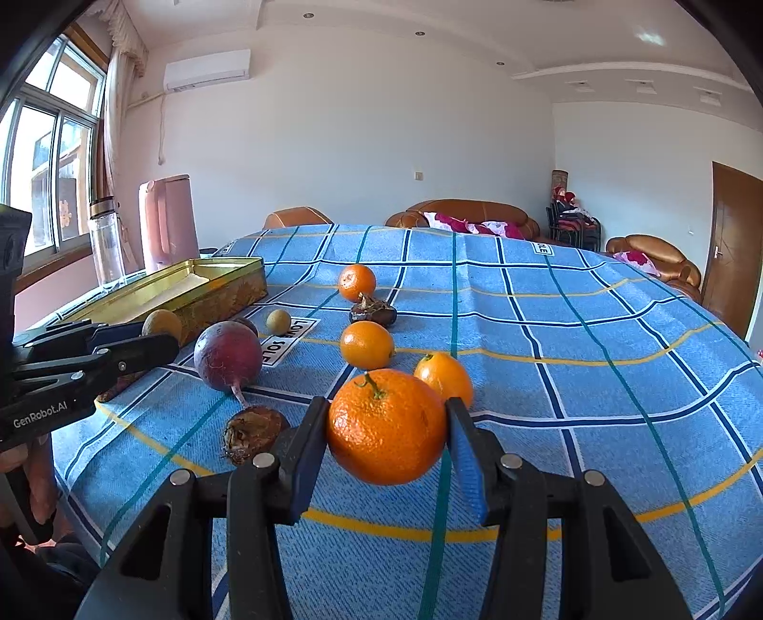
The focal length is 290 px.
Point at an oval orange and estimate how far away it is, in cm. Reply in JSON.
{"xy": [385, 429], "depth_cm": 9.2}
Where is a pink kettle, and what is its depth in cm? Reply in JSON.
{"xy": [168, 229], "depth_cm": 43.5}
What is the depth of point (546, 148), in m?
3.276
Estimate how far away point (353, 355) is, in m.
0.211
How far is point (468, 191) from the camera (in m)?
3.048
